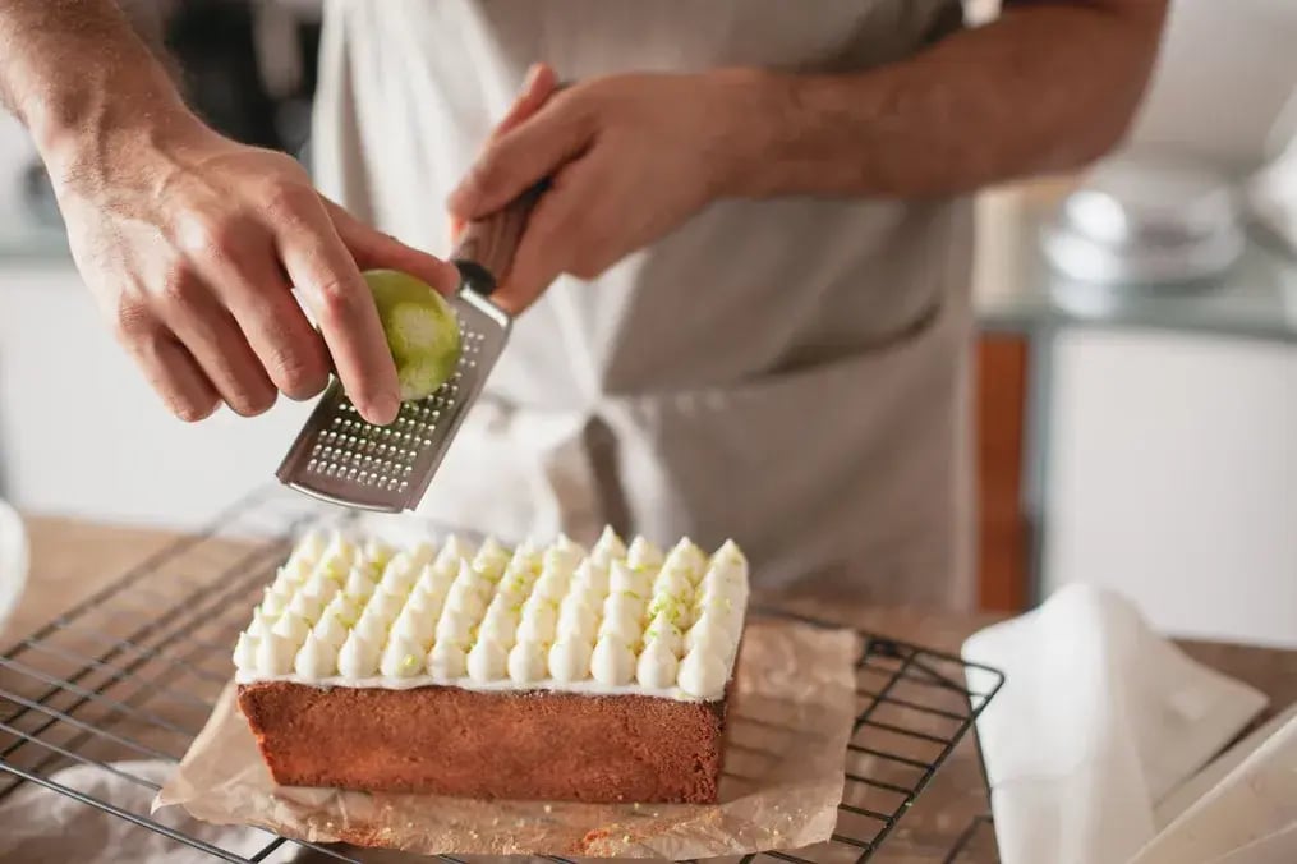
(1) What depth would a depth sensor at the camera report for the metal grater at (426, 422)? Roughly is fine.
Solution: 97 cm
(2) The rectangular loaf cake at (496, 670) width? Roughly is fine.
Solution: 11 cm
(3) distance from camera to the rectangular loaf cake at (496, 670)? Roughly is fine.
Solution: 98 cm
